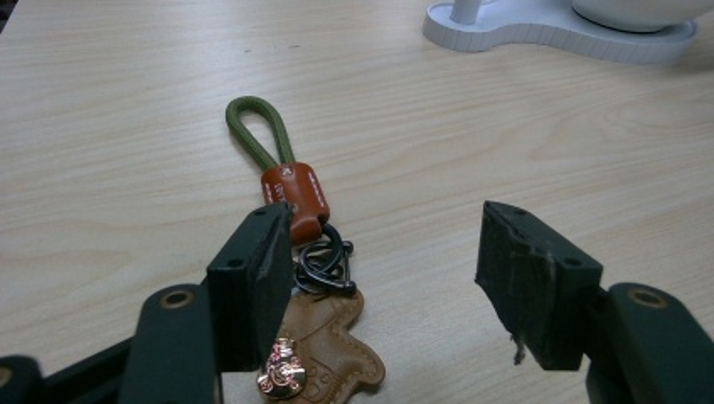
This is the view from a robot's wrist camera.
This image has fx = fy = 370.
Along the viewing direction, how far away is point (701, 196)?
about 19.3 centimetres

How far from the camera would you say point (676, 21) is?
about 27.2 centimetres

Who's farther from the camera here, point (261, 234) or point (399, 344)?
point (399, 344)

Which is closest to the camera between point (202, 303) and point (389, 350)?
point (202, 303)

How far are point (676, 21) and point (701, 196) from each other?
about 16.4 centimetres

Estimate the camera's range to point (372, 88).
about 23.4 centimetres

